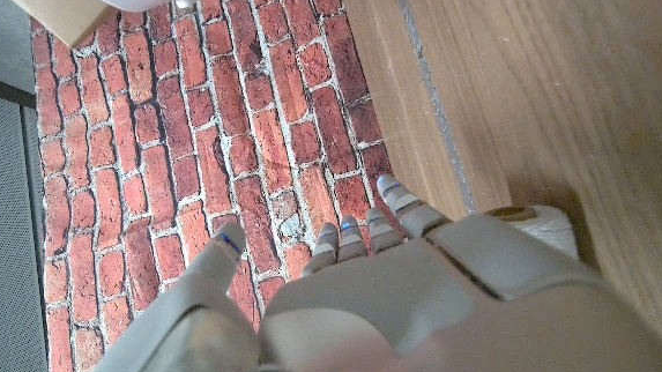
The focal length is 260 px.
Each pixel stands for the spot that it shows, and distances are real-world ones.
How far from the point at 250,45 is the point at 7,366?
4.905 feet

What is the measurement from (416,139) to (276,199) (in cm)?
30.5

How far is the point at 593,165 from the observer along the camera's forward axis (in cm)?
12.9

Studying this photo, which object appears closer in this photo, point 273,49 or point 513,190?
point 513,190

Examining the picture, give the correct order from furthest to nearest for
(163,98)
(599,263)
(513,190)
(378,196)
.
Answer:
(163,98)
(378,196)
(513,190)
(599,263)

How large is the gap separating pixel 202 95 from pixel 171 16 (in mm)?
231

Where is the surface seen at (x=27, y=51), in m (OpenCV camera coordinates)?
(-1.343, -0.547, 1.041)

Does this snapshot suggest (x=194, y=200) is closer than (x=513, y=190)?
No

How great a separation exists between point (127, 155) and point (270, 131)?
0.354m

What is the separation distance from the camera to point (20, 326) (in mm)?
970

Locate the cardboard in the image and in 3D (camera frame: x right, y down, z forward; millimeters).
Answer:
[56,6], at (-177, -106, 154)

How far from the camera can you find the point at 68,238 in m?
0.546

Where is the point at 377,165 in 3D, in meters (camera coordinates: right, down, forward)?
(0.091, -0.037, 0.533)

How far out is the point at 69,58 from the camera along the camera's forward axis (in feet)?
2.050

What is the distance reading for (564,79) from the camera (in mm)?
131

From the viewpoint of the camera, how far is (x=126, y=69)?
23.88 inches

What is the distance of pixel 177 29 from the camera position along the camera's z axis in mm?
623

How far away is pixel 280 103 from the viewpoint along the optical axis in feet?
1.882
